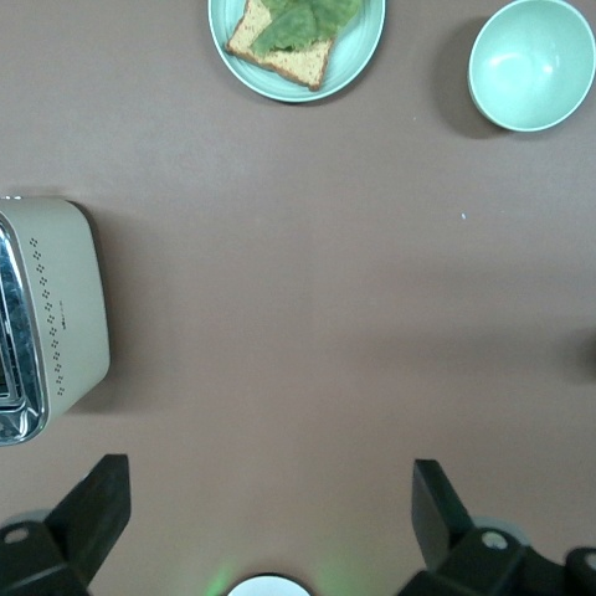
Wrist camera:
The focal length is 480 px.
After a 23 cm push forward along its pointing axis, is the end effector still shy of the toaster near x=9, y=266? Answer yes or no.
yes
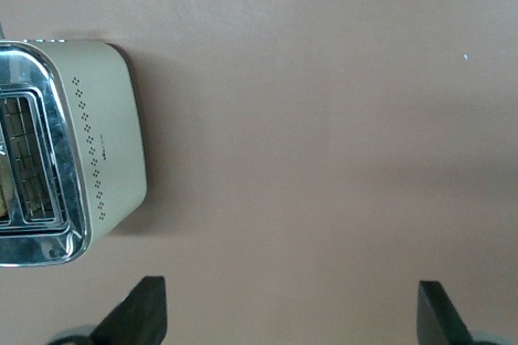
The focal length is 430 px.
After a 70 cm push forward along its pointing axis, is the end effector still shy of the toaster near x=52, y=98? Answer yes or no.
no
